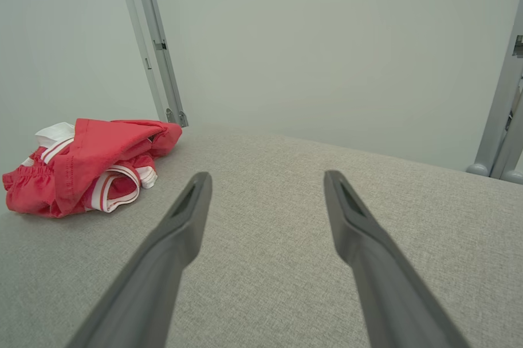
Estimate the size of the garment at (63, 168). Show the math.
True span ≈ 21.7 cm
Opposite edges: (4, 175), (153, 159)
Span in the image = √((153 − 4)² + (175 − 159)²) = 150 px
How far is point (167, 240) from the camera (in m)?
0.079
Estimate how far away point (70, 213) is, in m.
0.360
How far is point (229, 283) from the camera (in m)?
0.249
